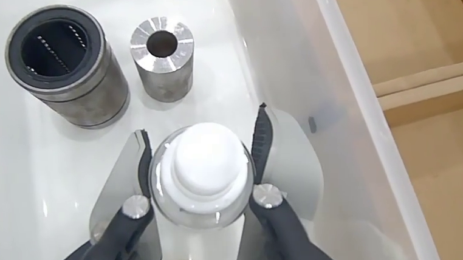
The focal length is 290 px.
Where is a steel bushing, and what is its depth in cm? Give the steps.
Pixel: (162, 63)
Edge pixels: (132, 57), (193, 61)
Size in pixels = sqrt((193 - 132)^2 + (61 - 57)^2) = 61 px
Real size ≈ 3.6 cm
Distance = focal length * real size / size in pixels = 290 * 3.6 / 61 = 17.1 cm
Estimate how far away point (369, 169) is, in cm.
12.3
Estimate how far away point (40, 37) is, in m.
0.157
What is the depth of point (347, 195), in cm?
14.3
